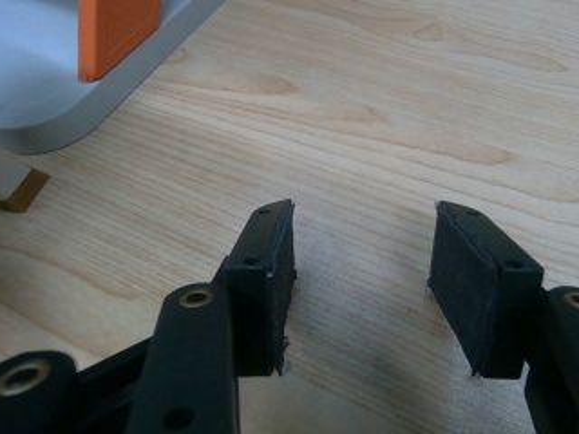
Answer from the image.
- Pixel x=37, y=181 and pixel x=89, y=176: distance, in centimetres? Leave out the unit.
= 1.5
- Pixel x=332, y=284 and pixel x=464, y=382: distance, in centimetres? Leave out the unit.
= 4.2
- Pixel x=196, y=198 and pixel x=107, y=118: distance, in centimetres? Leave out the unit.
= 5.3
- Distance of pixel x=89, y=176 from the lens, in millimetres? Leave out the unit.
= 138
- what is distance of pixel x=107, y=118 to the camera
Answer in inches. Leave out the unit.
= 6.0
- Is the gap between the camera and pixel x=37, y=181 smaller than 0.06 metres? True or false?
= false
